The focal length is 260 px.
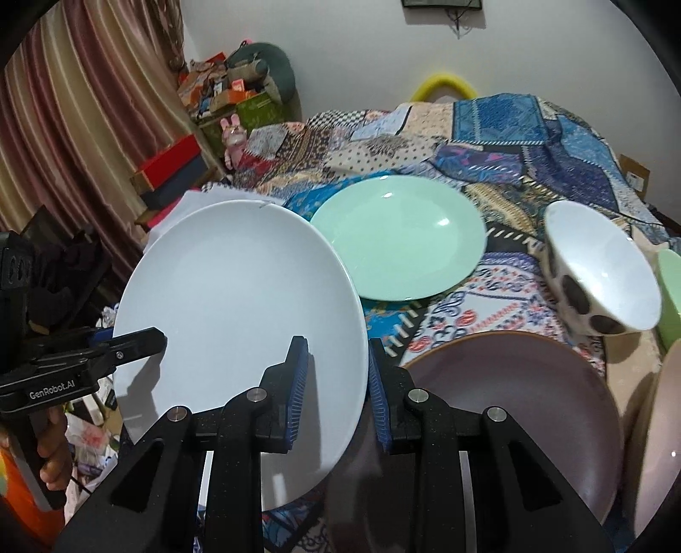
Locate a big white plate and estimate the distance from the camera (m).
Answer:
(238, 323), 0.153 m

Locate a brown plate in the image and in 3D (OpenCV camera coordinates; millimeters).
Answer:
(524, 395), at (118, 70, 119)

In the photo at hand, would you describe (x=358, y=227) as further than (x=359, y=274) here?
Yes

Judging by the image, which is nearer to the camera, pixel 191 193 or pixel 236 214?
pixel 236 214

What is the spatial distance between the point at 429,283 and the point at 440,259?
3.5 cm

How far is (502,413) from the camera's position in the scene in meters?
0.062

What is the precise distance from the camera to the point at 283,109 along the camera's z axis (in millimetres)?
1361

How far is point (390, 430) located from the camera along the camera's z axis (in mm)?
67

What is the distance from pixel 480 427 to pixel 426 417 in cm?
2.0

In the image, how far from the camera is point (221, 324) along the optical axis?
0.156 m

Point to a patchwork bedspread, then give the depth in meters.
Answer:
(489, 140), 0.483 meters

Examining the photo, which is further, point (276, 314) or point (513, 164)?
point (513, 164)

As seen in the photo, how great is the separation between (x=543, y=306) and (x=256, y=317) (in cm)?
20.7

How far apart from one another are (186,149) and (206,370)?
0.985 meters

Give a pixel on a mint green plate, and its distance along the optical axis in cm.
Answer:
[399, 238], 26.0 cm

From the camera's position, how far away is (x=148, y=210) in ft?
2.798

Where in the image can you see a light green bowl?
(670, 294)

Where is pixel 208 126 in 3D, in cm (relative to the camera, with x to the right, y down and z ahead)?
(-74.4, -93.6, 124.4)

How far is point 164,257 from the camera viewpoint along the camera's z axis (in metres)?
0.166

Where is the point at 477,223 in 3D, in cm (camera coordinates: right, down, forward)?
(14.5, -6.0, 23.2)

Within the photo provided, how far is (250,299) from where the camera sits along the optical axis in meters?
0.153

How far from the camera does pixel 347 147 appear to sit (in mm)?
525
